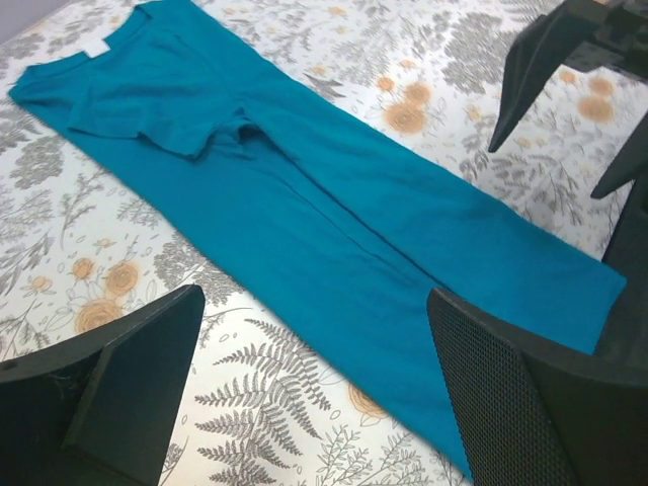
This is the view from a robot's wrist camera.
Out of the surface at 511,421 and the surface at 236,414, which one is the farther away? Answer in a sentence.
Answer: The surface at 236,414 sits farther back.
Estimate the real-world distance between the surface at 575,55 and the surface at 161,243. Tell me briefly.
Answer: About 364 mm, straight-line.
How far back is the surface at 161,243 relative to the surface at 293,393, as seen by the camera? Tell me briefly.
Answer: Something like 56 mm.
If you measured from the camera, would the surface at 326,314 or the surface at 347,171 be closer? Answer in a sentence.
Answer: The surface at 326,314 sits closer.
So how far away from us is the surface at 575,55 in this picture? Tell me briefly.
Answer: 276 mm from the camera.
